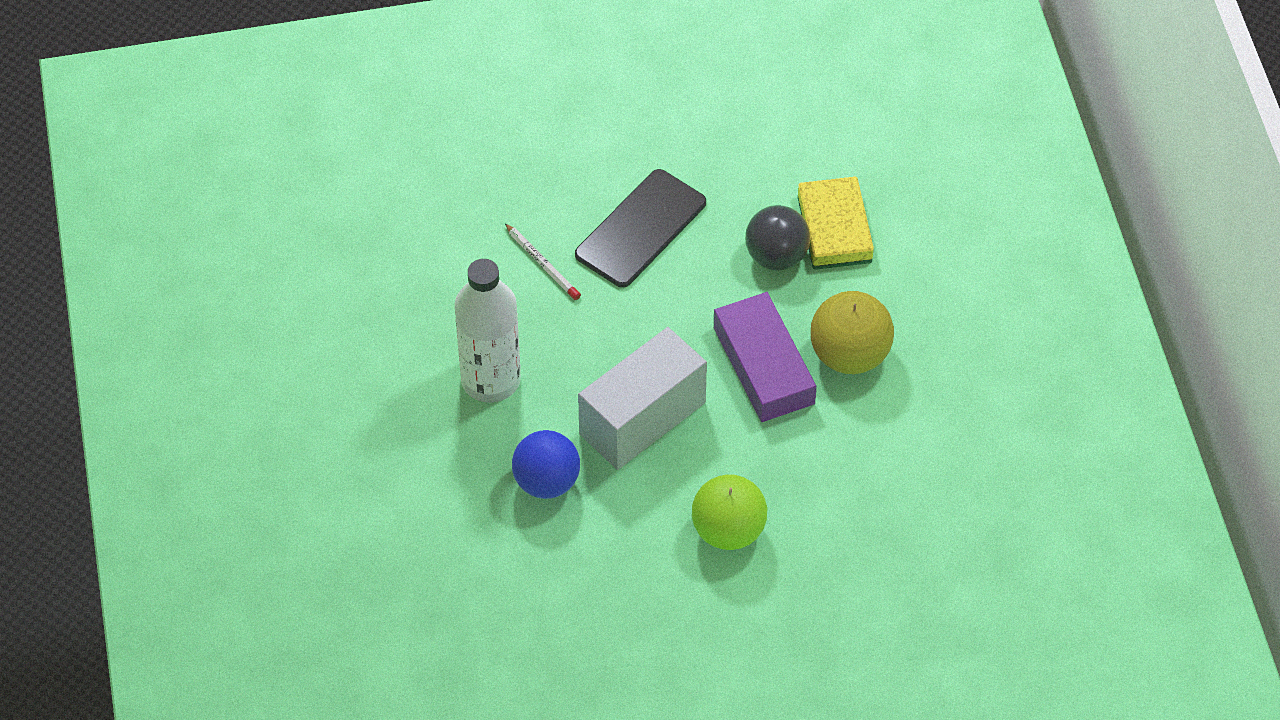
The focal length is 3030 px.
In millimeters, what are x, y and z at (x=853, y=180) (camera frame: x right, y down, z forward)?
(222, -187, 3154)

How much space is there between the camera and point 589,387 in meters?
2.950

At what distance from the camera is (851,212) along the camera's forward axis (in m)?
3.131

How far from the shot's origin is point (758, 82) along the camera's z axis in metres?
3.258

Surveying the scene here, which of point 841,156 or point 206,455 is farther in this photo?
point 841,156

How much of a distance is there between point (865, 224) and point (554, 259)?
0.322 metres

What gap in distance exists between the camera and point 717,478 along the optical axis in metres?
2.912

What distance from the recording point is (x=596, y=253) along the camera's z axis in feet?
10.243

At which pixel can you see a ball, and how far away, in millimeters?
(545, 464), 2917 millimeters

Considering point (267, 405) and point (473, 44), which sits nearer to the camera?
point (267, 405)

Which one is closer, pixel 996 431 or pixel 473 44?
pixel 996 431

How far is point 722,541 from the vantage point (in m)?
2.896

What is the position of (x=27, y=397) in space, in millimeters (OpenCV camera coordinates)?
(-826, 51, 4089)

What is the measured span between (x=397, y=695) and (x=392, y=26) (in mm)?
817

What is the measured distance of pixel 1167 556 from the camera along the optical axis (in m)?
2.932

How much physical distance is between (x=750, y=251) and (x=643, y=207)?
0.441ft

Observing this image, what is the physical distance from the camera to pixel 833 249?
10.185 ft

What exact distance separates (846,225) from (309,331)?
560 mm
